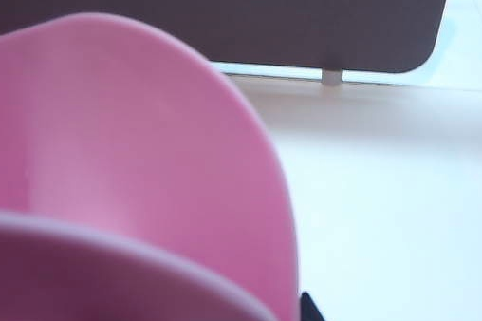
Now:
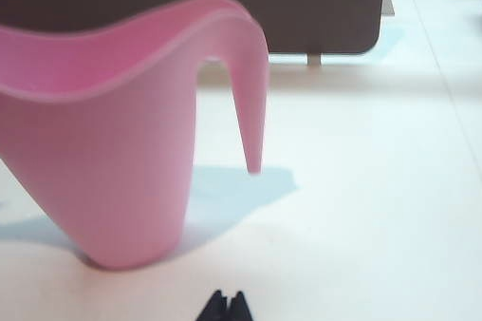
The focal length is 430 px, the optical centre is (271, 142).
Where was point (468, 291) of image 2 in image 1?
out of view
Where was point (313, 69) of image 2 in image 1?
[330, 90]
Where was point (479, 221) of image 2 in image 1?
out of view
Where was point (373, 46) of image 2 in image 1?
[424, 61]
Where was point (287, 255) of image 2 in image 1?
out of view
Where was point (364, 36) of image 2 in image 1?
[412, 50]
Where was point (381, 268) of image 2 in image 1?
out of view
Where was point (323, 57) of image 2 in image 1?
[345, 73]
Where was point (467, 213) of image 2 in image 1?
out of view
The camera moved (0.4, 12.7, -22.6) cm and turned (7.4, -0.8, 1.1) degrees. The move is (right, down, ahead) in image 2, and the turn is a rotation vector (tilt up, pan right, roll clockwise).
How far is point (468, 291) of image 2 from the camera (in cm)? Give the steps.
Same point in image 1: out of view, so can't triangulate
Depth by eye ≈ 34.5 cm
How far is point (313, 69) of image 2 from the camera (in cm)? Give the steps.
Same point in image 1: (330, 90)
Lens distortion: small
With the camera's turn undone = (330, 90) rotated by (-7.4, 0.8, -1.1) degrees = (335, 145)
Shift in y = 145 - 69 = 76 px
Pixels from centre = 145 - 142 = 3 px
Depth = (focal length × move down - pixels from centre × move ahead) / shift = (430 × 12.7 - 3 × (-22.6)) / 76 = (5461 - (-67.8)) / 76 = 5528.8 / 76 = 72.7 cm
